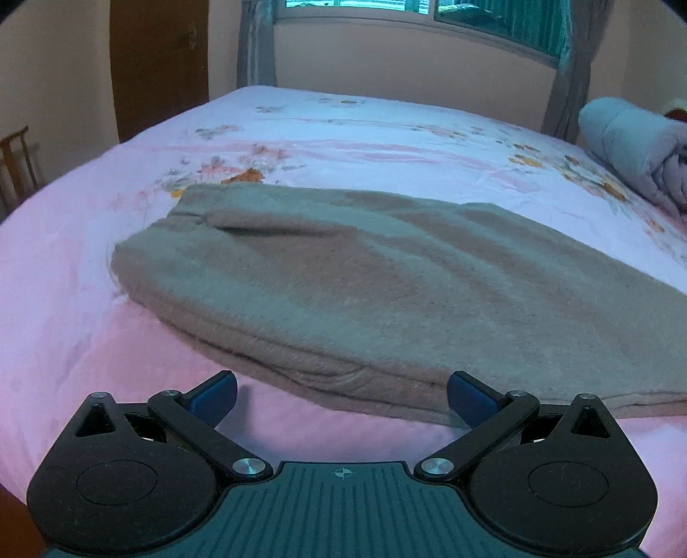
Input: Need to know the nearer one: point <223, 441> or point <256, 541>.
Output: point <256, 541>
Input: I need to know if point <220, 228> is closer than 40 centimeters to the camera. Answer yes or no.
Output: yes
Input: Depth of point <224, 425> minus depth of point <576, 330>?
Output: -6.3 centimeters
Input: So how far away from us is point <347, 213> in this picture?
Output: 26.4 centimeters
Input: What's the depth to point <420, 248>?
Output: 24.5 centimeters
